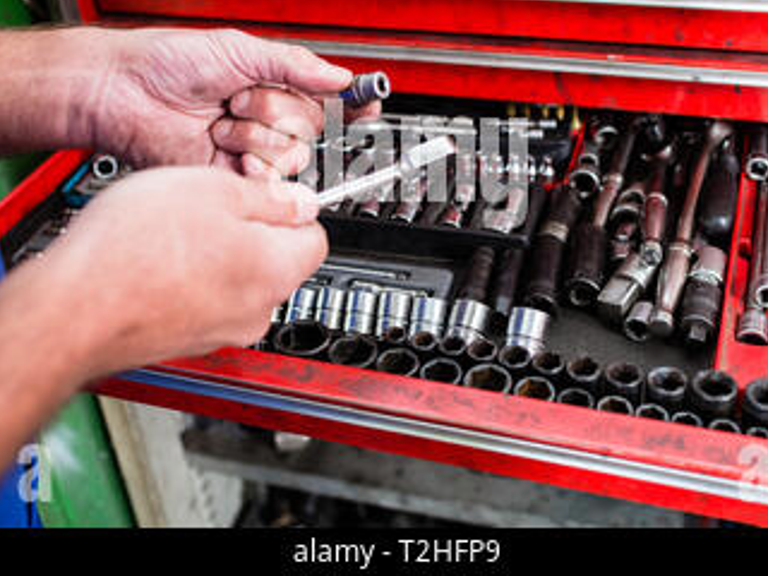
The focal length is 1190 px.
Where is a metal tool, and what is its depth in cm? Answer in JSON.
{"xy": [685, 236], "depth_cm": 84.0}
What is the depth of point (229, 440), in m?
1.15
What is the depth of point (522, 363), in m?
0.75
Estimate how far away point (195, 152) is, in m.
0.81
